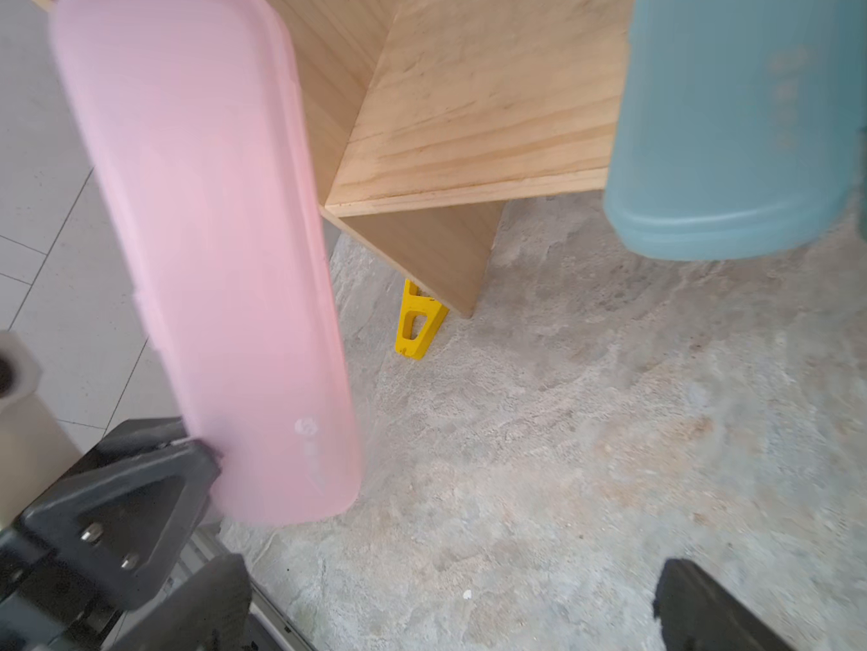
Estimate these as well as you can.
Along the line the hand is pointing, how far ahead of the fingertips does the pink case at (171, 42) lie? No need to be exact. Answer: 10 centimeters
Right or left: which way to slide the gripper toward the pink case? Answer: Left
how far up or down should you move the gripper, in its own frame, to line up on the pink case? No need to be exact. Answer: Up by 10 centimeters
